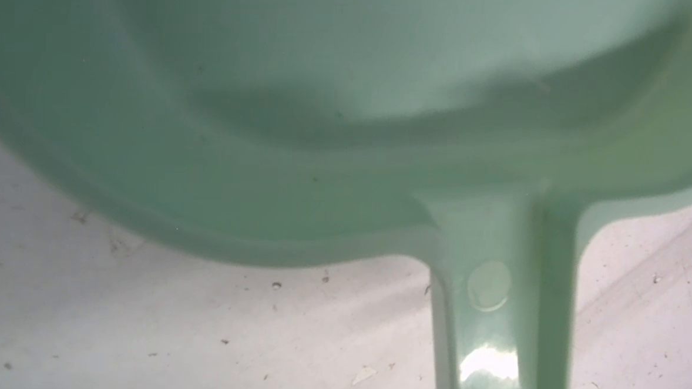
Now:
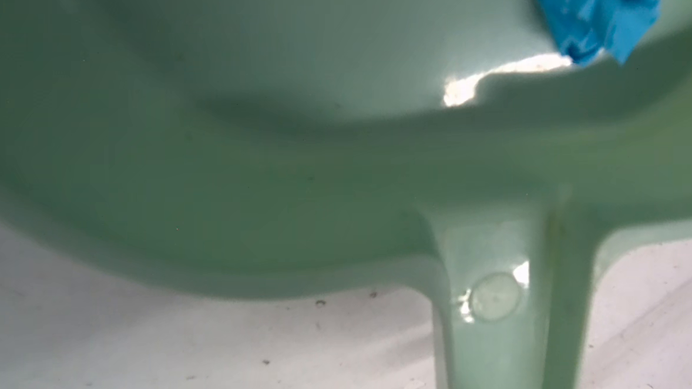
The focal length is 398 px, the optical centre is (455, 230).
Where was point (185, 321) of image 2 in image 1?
[150, 297]
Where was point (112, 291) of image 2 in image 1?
[84, 265]
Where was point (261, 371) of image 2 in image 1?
[219, 350]
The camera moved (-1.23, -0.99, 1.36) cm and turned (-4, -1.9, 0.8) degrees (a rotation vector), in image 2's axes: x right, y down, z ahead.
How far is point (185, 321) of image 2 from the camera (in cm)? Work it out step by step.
In image 1: (150, 297)
Lens distortion: small
With the camera's turn undone = (150, 297) rotated by (4, 1.9, -0.8) degrees = (174, 271)
Disparity in y = 271 - 321 = -50 px
Pixels from centre = 271 - 230 = 41 px
Depth = (focal length · move down - pixels from centre · move ahead) / disparity = (398 · (-0.99) - 41 · 1.36) / (-50) = (-394.02 - 55.76) / (-50) = -449.78 / (-50) = 9.0 cm
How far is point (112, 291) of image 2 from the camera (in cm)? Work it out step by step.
In image 1: (84, 265)
Lens distortion: small
With the camera's turn undone = (84, 265) rotated by (4, 1.9, -0.8) degrees = (110, 241)
Disparity in y = 241 - 291 = -50 px
Pixels from centre = 241 - 230 = 11 px
Depth = (focal length · move down - pixels from centre · move ahead) / disparity = (398 · (-0.99) - 11 · 1.36) / (-50) = (-394.02 - 14.96) / (-50) = -408.98 / (-50) = 8.2 cm
